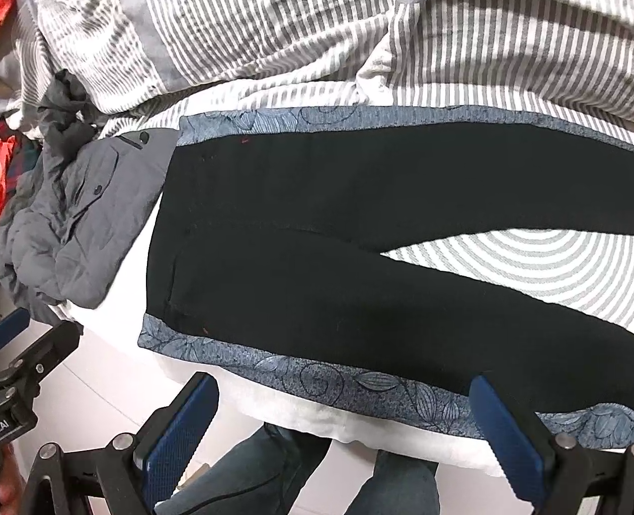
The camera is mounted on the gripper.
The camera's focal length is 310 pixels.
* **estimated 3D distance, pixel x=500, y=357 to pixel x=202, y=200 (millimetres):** 406
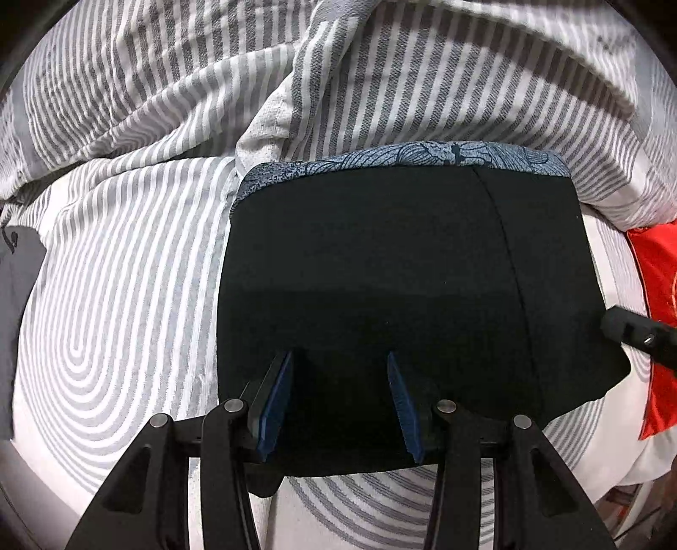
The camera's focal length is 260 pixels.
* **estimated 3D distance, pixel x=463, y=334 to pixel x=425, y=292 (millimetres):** 28
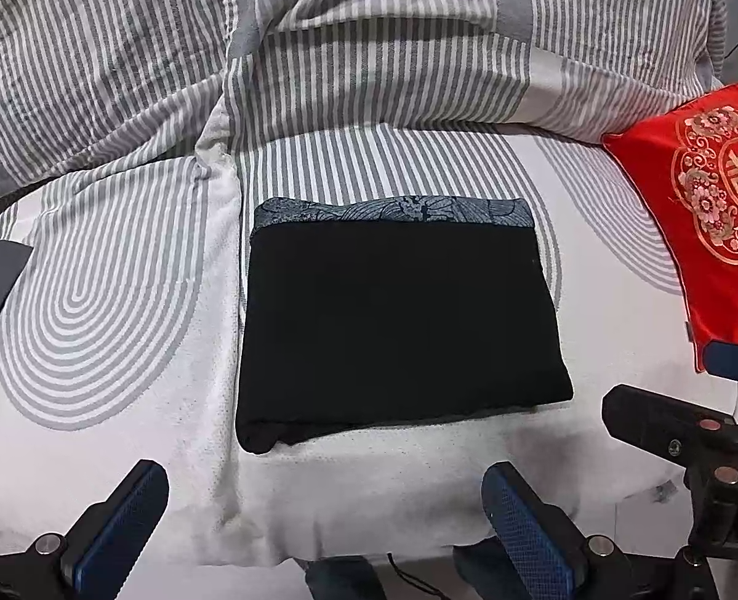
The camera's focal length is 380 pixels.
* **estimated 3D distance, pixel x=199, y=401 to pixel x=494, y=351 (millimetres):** 258
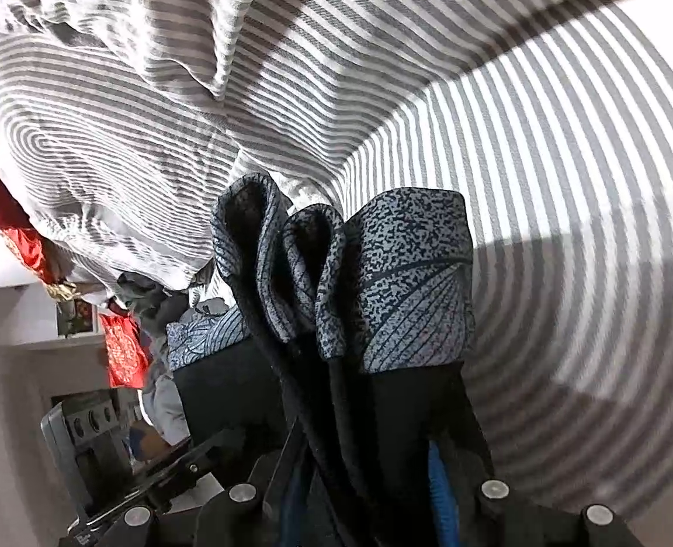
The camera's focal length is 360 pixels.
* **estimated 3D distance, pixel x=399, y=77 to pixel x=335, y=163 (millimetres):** 144
